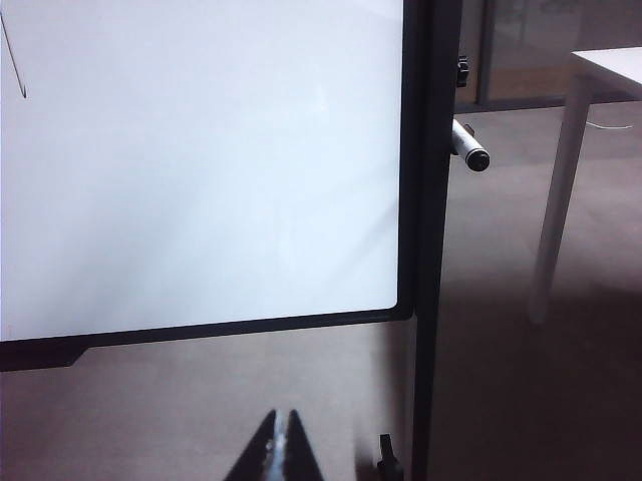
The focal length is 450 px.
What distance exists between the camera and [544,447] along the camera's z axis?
1.054 meters

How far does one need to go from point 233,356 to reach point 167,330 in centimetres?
98.1

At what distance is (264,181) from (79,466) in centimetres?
110.8

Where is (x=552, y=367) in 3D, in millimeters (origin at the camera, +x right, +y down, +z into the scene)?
(616, 351, 1253)

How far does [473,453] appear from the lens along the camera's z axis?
3.459 ft

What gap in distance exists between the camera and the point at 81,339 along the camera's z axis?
45.4cm

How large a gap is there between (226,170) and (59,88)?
0.426 feet

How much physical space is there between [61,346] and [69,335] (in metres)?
0.013

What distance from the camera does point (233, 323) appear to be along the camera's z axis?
461 millimetres

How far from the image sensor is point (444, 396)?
1.197 meters

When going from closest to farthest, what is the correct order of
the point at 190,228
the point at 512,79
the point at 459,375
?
1. the point at 190,228
2. the point at 459,375
3. the point at 512,79

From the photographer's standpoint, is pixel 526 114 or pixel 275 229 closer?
pixel 275 229

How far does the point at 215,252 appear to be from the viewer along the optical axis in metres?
0.415

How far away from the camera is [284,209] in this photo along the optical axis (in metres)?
0.397

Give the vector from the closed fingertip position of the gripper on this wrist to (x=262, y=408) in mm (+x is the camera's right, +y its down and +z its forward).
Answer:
(-162, 414, 1121)

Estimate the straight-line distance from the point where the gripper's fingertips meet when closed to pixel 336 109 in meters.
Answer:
0.293

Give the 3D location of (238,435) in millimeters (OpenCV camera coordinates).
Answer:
(-223, 495, 1154)

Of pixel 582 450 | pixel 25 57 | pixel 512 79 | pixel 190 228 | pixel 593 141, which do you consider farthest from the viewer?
pixel 512 79

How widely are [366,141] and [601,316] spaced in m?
1.348

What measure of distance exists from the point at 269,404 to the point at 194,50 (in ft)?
3.520

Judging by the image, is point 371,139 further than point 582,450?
No

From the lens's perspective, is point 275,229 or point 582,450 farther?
point 582,450

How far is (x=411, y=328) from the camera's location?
476 mm

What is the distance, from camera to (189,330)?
46.0cm

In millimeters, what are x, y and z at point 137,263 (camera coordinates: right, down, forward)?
(-171, 22, 415)

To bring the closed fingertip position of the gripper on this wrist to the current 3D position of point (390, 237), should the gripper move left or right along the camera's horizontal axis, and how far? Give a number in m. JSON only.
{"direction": "right", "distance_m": 0.068}

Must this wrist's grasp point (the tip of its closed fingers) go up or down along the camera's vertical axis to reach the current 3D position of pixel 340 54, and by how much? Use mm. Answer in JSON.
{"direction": "up", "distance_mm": 172}
